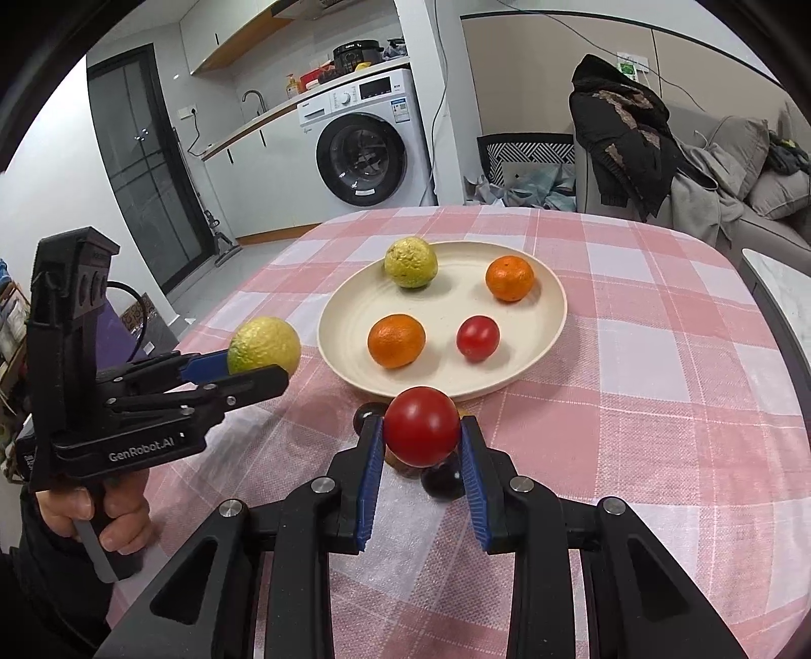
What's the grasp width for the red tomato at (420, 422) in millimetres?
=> 29 mm
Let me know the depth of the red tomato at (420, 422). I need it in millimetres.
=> 107 mm
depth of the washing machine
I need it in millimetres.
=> 1260 mm
